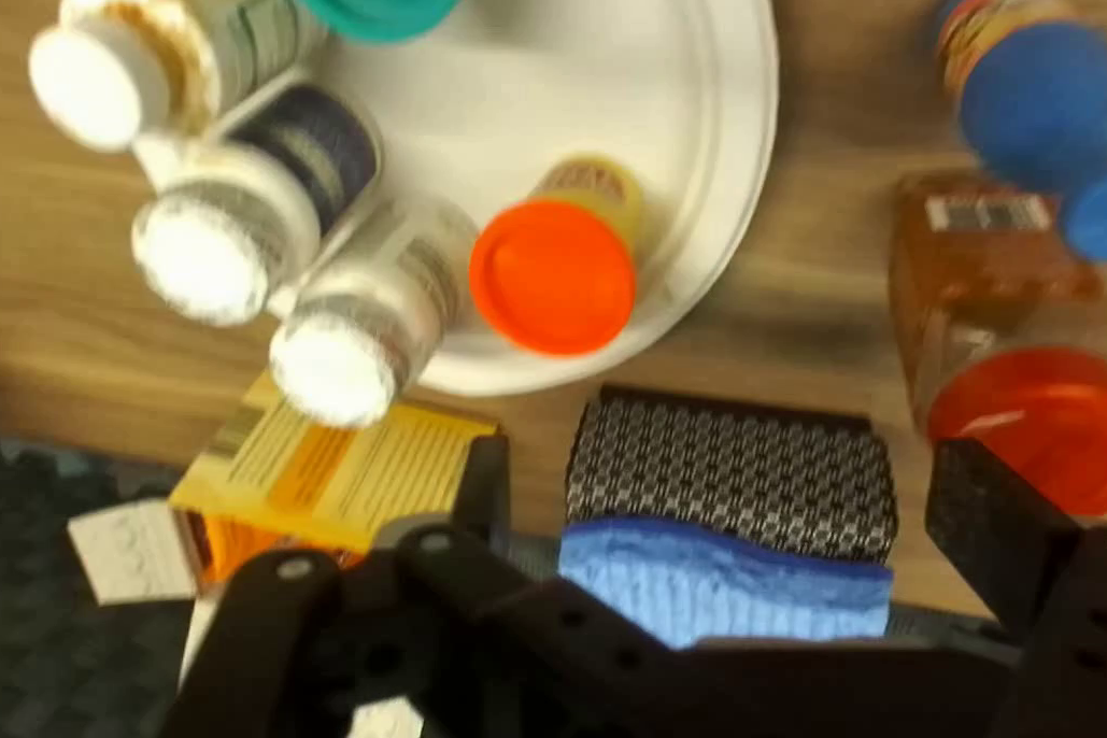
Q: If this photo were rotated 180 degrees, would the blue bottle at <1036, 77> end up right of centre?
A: no
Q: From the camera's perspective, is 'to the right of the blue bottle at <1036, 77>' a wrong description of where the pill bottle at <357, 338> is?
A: yes
